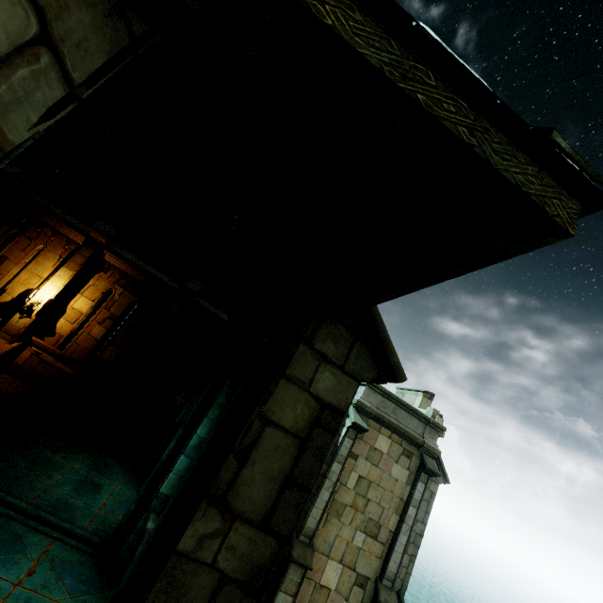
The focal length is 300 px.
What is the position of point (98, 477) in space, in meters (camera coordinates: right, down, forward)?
(-4.71, 4.08, 6.99)

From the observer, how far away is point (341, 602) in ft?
34.1

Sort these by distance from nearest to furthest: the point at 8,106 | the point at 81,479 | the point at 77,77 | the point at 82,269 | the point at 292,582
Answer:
the point at 8,106 < the point at 77,77 < the point at 81,479 < the point at 292,582 < the point at 82,269

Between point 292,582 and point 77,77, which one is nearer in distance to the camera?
point 77,77

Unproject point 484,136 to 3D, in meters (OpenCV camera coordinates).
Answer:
(0.68, -0.62, 1.13)

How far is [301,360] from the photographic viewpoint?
274 cm

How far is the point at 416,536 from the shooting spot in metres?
11.8

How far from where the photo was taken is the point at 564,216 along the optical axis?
3.87 ft

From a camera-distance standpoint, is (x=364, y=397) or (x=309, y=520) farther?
(x=364, y=397)

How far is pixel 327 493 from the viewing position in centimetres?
1098

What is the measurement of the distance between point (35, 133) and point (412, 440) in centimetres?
1414

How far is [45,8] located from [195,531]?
2896 millimetres

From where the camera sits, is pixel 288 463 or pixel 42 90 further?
pixel 288 463

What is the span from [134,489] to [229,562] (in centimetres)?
680

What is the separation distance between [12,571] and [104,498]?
2.68 m

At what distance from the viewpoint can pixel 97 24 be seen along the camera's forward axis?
3.68 feet

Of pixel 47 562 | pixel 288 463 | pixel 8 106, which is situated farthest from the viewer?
pixel 47 562

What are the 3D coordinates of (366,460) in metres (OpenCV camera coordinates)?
(2.57, 6.24, 11.84)

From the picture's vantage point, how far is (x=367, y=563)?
11039 millimetres

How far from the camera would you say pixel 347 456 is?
37.6 feet

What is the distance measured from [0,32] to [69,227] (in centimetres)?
1266

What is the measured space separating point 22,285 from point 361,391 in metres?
13.0

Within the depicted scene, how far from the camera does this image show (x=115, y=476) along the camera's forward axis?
747 cm
